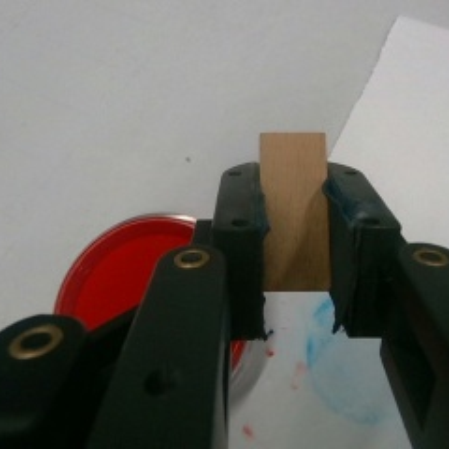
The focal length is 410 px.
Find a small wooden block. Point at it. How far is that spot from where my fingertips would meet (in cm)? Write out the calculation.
Where the fingertips would meet: pixel (285, 207), depth ≈ 10.8 cm
Small wooden block: pixel (292, 161), depth ≈ 10.2 cm
Forward = object depth - fingertip depth = 10.2 - 10.8 = -0.6 cm
Right of the fingertips ≈ 0.2 cm
Down from the fingertips ≈ -1.1 cm
Total distance = √(forward² + right² + down²) = √((-0.6)² + 0.2² + (-1.1)²) = 1.3 cm
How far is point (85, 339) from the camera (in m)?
0.063
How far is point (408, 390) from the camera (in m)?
0.074
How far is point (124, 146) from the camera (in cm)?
19.2
